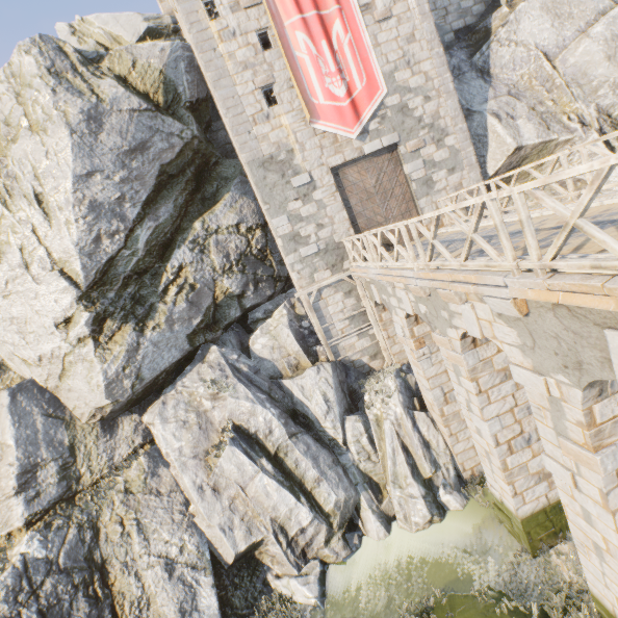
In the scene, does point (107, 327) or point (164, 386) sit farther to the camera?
point (164, 386)

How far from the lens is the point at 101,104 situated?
12.3m

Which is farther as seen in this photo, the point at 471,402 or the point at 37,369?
the point at 37,369

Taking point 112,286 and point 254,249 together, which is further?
point 254,249

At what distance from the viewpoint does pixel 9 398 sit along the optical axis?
13.3 m

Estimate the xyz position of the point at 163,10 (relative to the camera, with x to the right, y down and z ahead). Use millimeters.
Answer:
(-6665, -13744, 15312)

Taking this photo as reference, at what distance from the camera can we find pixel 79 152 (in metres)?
11.9

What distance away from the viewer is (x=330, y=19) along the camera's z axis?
12286 millimetres

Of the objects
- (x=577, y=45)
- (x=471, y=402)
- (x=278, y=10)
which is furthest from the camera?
(x=577, y=45)

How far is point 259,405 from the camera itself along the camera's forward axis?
12.2m

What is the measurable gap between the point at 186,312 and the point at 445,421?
10.4 meters

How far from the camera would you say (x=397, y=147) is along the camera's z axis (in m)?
13.4

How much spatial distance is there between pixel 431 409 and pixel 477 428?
3.29 metres

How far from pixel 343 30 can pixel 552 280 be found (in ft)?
43.5

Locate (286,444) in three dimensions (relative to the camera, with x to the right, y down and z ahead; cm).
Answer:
(-78, 482, 1192)

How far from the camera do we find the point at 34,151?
1239cm

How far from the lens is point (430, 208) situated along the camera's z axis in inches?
544

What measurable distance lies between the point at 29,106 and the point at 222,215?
791 cm

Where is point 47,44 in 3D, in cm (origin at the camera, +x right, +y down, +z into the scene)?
(-997, -1012, 1280)

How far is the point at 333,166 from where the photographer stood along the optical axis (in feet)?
43.1

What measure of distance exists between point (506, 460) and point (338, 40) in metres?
15.0

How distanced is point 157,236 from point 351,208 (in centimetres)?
776

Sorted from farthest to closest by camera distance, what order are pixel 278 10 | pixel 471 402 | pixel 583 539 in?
pixel 278 10
pixel 471 402
pixel 583 539
